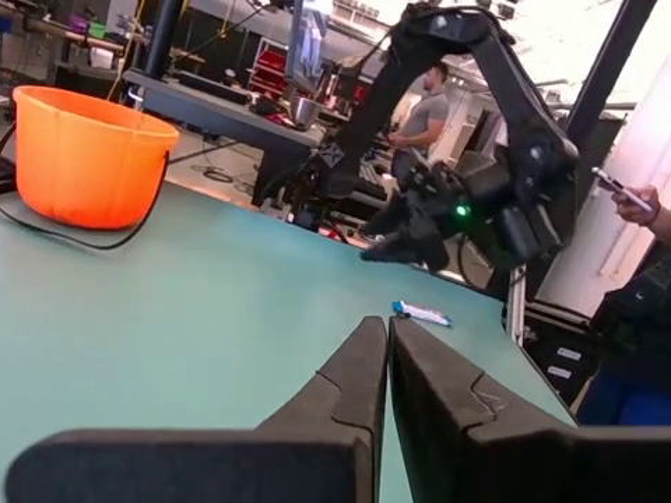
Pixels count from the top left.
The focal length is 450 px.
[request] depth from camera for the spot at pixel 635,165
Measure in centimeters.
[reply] Maybe 334.4 cm.
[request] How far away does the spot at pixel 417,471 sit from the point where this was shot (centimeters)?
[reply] Roughly 7.7 cm.
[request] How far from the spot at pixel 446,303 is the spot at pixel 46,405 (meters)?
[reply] ~0.606 m
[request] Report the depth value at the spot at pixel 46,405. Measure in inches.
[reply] Maybe 12.0 in.
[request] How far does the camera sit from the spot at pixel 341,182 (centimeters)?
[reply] Estimated at 72.3 cm.
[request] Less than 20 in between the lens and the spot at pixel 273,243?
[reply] Nope.
